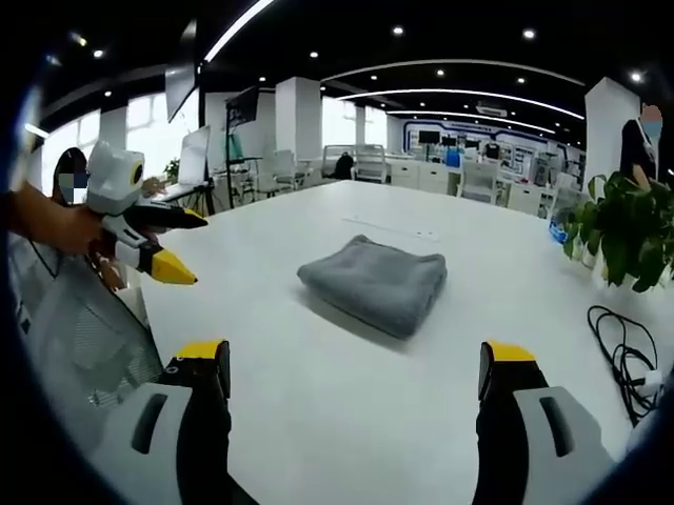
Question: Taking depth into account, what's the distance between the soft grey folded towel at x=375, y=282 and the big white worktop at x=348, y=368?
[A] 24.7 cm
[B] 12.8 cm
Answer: [B]

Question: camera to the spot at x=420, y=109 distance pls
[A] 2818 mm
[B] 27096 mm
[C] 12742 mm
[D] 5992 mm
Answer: [D]

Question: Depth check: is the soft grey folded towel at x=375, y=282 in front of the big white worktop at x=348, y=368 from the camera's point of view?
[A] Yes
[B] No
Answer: [B]

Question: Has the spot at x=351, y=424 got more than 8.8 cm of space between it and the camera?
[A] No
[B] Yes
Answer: [B]

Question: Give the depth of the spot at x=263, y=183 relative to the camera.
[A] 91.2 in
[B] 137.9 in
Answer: [B]

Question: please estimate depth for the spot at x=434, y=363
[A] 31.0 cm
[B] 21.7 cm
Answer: [B]

